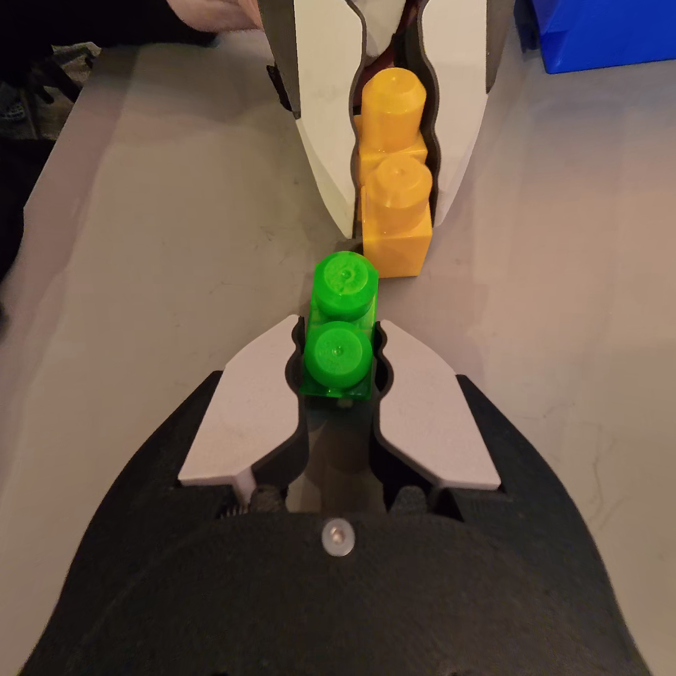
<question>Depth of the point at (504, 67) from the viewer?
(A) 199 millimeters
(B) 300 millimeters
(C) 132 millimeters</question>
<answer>A</answer>
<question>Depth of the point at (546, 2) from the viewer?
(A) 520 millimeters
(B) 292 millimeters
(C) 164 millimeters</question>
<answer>C</answer>
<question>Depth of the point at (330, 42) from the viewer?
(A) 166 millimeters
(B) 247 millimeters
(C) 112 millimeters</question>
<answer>C</answer>
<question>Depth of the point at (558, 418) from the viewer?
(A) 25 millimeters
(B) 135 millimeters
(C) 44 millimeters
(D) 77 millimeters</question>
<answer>B</answer>
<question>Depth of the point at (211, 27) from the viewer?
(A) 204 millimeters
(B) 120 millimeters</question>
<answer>A</answer>
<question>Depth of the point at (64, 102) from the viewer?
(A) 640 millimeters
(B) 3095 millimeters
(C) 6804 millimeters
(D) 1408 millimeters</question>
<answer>D</answer>
